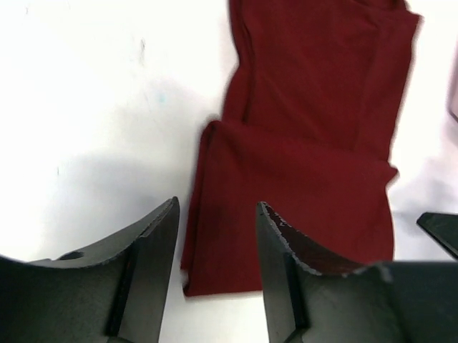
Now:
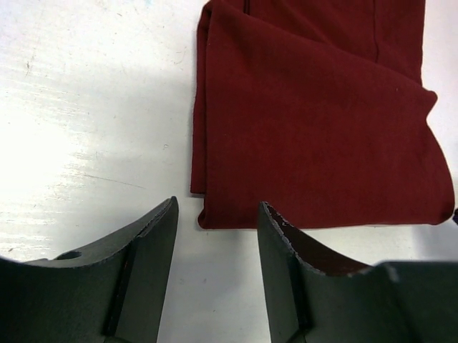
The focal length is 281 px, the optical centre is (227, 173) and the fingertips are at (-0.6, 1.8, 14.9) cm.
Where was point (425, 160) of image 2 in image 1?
[375, 228]
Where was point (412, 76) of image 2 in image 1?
[382, 151]
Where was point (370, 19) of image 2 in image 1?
[357, 102]
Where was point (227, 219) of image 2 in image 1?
[208, 286]
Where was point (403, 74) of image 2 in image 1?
[374, 154]
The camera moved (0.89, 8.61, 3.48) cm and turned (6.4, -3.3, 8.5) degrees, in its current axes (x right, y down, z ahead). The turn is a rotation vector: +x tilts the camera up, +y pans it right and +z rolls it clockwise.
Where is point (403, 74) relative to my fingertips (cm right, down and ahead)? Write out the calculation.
Same point in image 1: (374, 154)
Lens distortion: small
With the camera's turn undone = (374, 154) rotated by (-6.4, 3.3, -8.5) degrees = (392, 162)
Parallax in y = 162 - 74 = 88 px
Pixels from centre = 162 - 173 = -11 px
Depth = (focal length * move down - pixels from centre * move ahead) / parallax = (281 * 8.61 - (-11) * 3.48) / 88 = (2419.41 - (-38.28)) / 88 = 2457.69 / 88 = 27.9 cm
Right of the camera ≈ 17.7 cm
Down from the camera ≈ -10.0 cm
Offset = (right, down, depth) - fingertips = (17.7, -10.0, 27.9) - (-0.6, 1.8, 14.9) = (18.3, -11.8, 13.0) cm
Between the fingers? no
